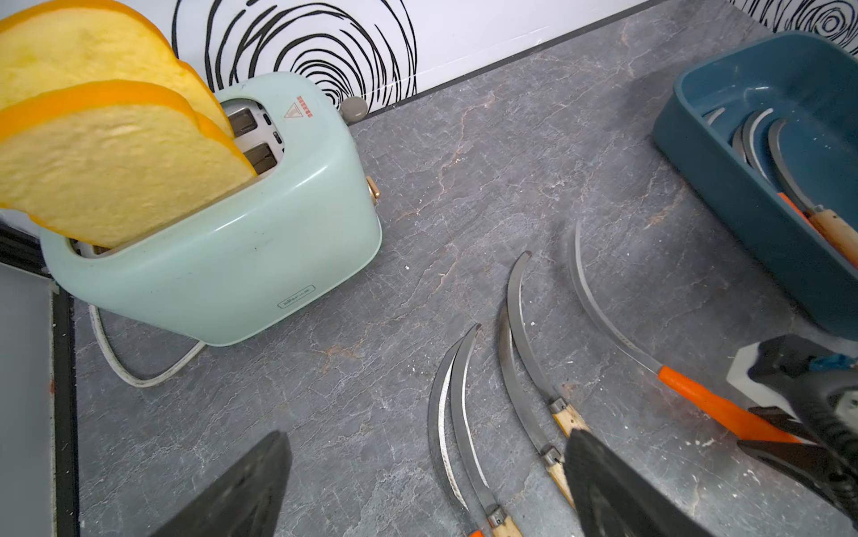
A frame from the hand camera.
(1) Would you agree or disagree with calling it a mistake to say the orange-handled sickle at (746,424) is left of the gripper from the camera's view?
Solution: agree
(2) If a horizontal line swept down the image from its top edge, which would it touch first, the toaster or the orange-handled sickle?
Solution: the toaster
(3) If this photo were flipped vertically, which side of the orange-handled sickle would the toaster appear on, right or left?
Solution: left
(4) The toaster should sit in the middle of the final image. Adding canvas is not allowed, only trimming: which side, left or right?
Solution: right
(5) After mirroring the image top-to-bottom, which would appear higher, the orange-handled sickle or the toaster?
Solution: the orange-handled sickle
